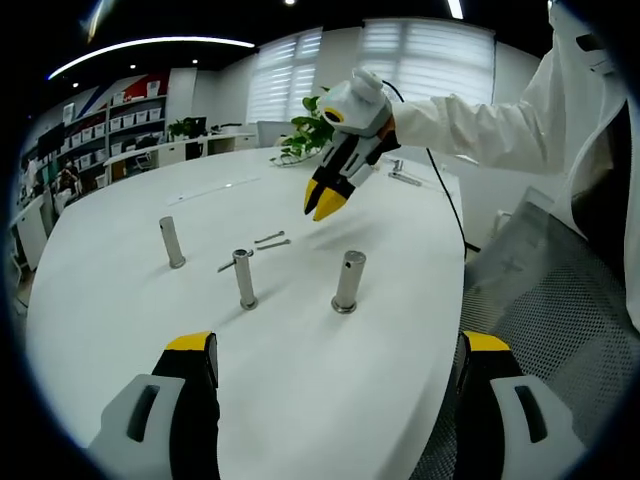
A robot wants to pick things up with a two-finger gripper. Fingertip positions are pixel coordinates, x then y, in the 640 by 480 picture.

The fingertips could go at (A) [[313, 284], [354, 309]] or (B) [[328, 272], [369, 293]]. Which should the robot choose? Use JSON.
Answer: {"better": "B", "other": "misses"}

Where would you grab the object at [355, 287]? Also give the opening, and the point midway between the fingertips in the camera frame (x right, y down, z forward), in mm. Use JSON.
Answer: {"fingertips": [[328, 277], [370, 286]], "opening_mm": 41, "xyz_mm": [16, 37, 201]}

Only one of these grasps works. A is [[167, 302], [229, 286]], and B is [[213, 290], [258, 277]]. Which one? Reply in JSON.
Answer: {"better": "B", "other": "finger_hits_object"}

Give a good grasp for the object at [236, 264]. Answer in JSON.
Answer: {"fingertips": [[204, 290], [267, 274]]}

